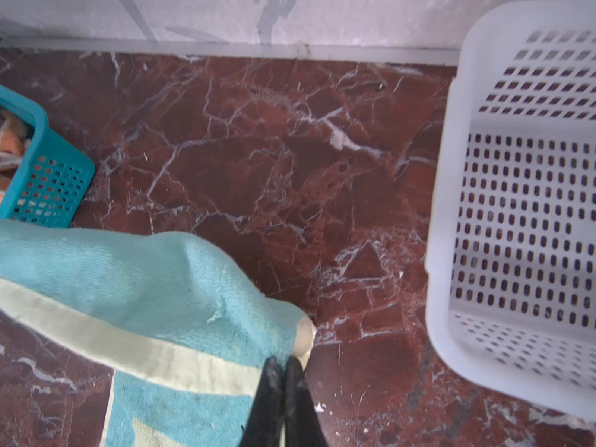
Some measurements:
Input: Find the white plastic basket. Give the pixel, then the depth in cm. Write "can't see it" for anything that's not in the picture.
Output: column 550, row 193, 27.0 cm
Input: Estimate the camera's range to pixel column 162, row 22. Give it in cm.
Output: Around 37.6 cm
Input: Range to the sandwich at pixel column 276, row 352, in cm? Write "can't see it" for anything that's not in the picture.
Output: can't see it
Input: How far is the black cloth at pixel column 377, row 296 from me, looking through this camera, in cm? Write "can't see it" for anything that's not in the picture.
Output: can't see it
